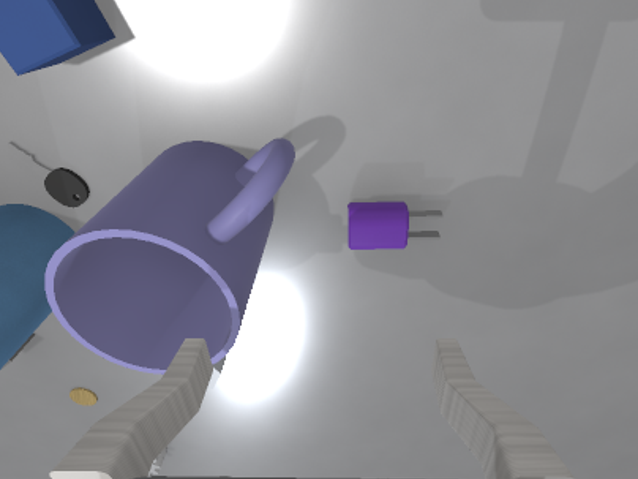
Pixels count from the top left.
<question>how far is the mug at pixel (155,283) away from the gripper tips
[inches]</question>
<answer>4.4 inches.</answer>
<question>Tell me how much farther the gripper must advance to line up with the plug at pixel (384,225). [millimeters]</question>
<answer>88 millimeters.</answer>
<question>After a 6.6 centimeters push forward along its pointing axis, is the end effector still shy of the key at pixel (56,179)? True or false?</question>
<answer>True.</answer>
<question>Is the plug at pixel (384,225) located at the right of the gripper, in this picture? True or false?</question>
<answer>True.</answer>
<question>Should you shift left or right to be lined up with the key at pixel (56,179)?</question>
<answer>Left.</answer>
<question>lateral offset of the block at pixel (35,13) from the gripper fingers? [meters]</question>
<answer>Left by 0.107 meters.</answer>
